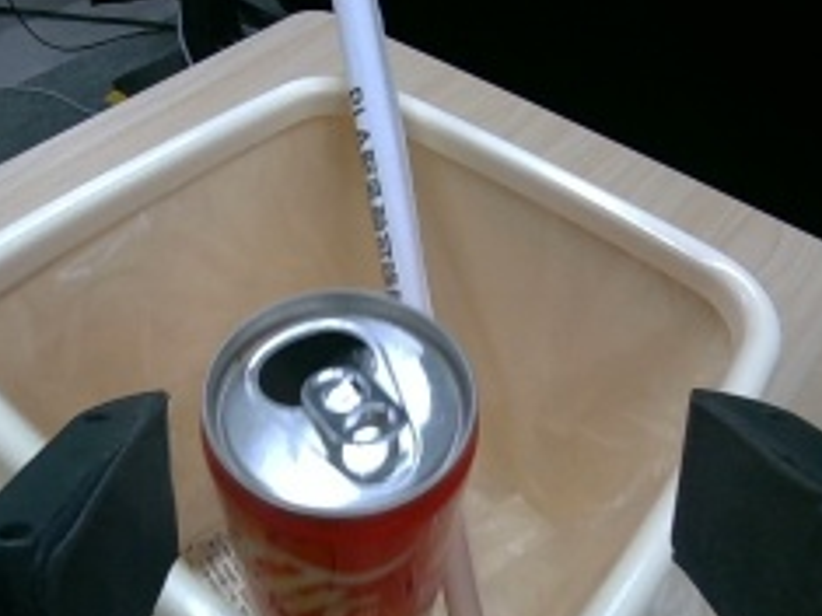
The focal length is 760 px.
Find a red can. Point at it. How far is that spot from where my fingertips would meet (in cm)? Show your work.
Where the fingertips would meet: pixel (435, 439), depth ~ 11.4 cm
Red can: pixel (341, 404), depth ~ 15.2 cm
Ahead = object depth - fingertip depth = 15.2 - 11.4 = 3.8 cm
Right of the fingertips ~ -1.6 cm
Down from the fingertips ~ -0.4 cm
Straight-line distance = sqrt(ahead**2 + right**2 + down**2) = sqrt(3.8**2 + (-1.6)**2 + (-0.4)**2) = 4.1 cm
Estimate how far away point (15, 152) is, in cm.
141.8
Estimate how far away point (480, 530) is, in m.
0.302
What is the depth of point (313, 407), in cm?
15.2
